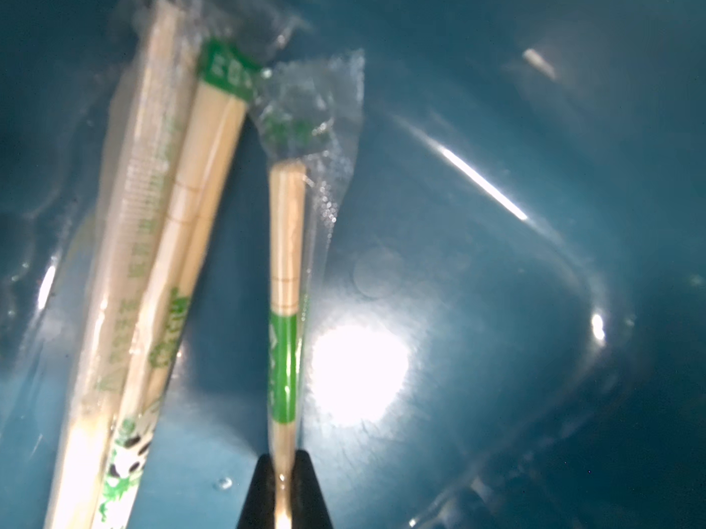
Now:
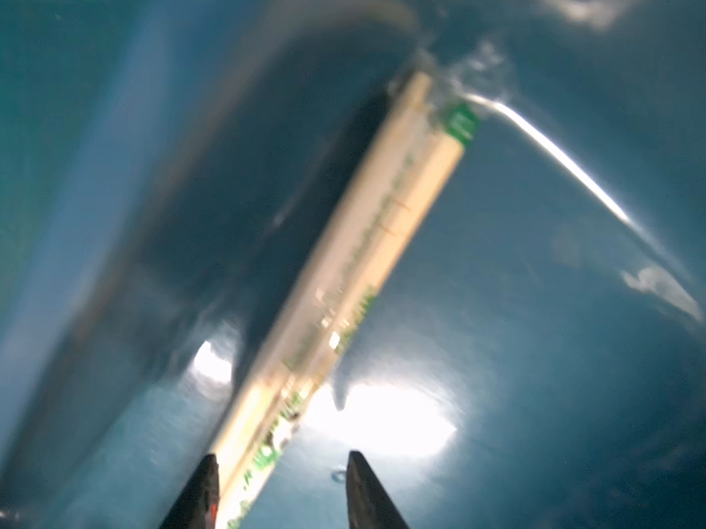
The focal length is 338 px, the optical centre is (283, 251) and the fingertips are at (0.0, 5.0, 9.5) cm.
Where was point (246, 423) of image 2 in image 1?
[79, 464]
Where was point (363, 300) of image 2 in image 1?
[169, 304]
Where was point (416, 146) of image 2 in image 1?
[177, 106]
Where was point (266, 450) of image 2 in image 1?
[112, 481]
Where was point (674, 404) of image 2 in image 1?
[561, 373]
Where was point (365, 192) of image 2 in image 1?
[127, 176]
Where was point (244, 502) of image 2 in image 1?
out of view
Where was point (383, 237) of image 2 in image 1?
[168, 227]
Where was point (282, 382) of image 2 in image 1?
[112, 408]
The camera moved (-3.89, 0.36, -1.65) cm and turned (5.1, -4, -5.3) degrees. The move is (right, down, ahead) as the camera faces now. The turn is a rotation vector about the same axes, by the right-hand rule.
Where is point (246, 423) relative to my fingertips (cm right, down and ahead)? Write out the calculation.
In image 1: (79, 464)
Lens distortion: small
Corrected for the turn = (79, 464) rotated by (-5.1, 4, 5.3) degrees = (79, 479)
Shift in x = 79 - 246 = -167 px
Pixels from centre = 79 - 283 = -204 px
Depth = (focal length * move right - pixels from centre * move ahead) / shift = (338 * (-3.89) - (-204) * (-1.65)) / (-167) = (-1314.82 - 336.6) / (-167) = -1651.42 / (-167) = 9.9 cm
Right of the camera ≈ -1.1 cm
Down from the camera ≈ 4.7 cm
From the fingertips = (right, down, depth) - fingertips = (-1.1, 4.7, 9.9) - (0.0, 5.0, 9.5) = (-1.1, -0.3, 0.4) cm
Between the fingers? yes
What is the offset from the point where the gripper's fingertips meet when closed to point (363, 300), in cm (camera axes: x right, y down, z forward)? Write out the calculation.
In image 1: (169, 304)
Lens distortion: small
Corrected for the turn = (169, 304) rotated by (-5.1, 4, 5.3) degrees = (187, 324)
Shift in x = 187 - 363 = -176 px
Pixels from centre = 187 - 283 = -96 px
Depth = (focal length * move right - pixels from centre * move ahead) / shift = (338 * (-3.89) - (-96) * (-1.65)) / (-176) = (-1314.82 - 158.4) / (-176) = -1473.22 / (-176) = 8.4 cm
Right of the camera = (x - centre x) * depth / focal length = (363 - 283) * 8.4 / 338 = 2.0 cm
Down from the camera = (y - centre y) * depth / focal length = (300 - 251) * 8.4 / 338 = 1.2 cm
From the fingertips = (right, down, depth) - fingertips = (2.0, 1.2, 8.4) - (0.0, 5.0, 9.5) = (2.0, -3.8, -1.1) cm
Between the fingers? no
